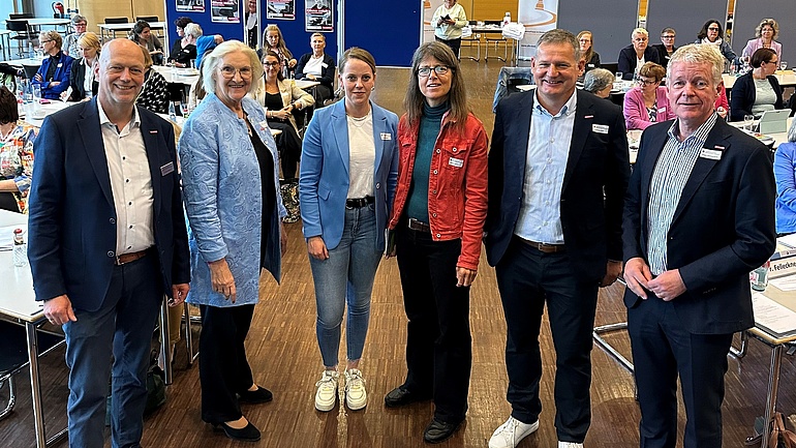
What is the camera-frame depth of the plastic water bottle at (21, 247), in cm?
320.5
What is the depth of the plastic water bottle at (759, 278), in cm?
325.8
